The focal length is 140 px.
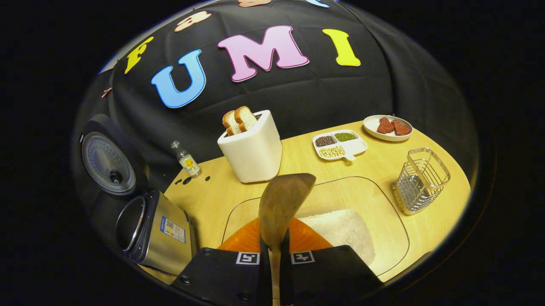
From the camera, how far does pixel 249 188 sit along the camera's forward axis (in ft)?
1.216

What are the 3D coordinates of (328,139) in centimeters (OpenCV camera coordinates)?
(19.1, -6.9, 44.8)

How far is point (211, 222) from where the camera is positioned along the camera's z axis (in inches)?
11.34

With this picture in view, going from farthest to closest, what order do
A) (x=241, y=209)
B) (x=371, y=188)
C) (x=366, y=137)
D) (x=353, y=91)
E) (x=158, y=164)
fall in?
(x=158, y=164) → (x=353, y=91) → (x=366, y=137) → (x=241, y=209) → (x=371, y=188)

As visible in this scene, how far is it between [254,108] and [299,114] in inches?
8.03

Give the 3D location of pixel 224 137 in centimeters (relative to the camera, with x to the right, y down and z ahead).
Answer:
(-11.8, -5.1, 31.1)

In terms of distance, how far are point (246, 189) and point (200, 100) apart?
48.6 cm

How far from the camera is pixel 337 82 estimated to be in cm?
50.8

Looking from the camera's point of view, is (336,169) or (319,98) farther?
(319,98)

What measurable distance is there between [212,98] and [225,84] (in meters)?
0.093

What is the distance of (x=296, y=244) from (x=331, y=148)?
1.211 feet

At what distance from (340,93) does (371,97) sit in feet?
0.736

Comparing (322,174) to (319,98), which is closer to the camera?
(322,174)

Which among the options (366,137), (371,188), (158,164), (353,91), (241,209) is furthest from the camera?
(158,164)

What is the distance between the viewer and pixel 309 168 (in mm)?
368

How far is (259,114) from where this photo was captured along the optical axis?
0.416 meters

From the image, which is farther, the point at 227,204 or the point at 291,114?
the point at 291,114

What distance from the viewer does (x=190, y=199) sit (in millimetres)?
395

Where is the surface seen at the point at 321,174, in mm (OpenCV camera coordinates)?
(123, 52, 331)

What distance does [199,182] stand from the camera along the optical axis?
46.9 centimetres

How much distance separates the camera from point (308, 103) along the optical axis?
56.5 centimetres

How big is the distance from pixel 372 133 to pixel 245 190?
0.458 m

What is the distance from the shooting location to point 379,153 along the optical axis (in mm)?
305
